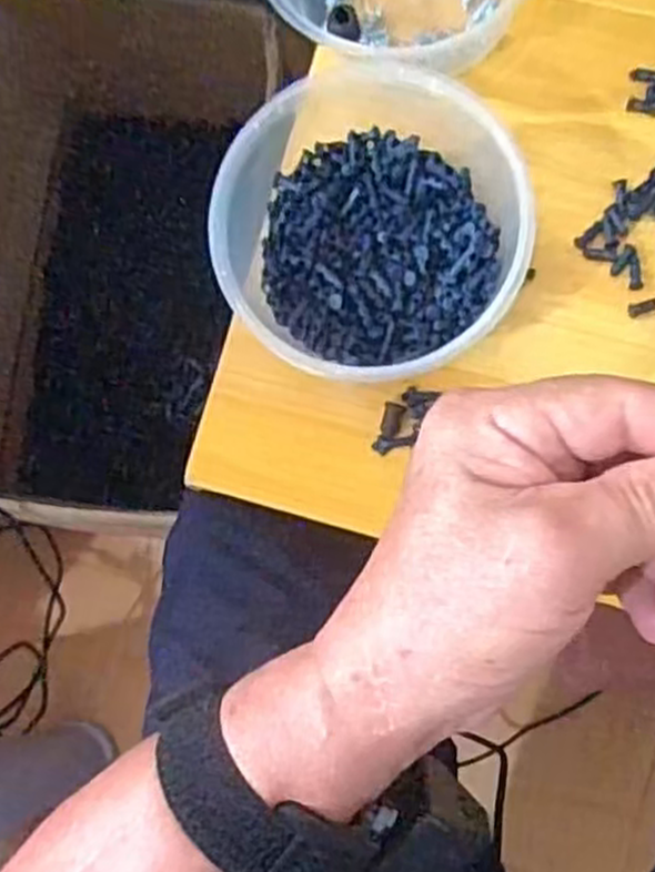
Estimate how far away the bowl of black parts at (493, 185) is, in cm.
40.6
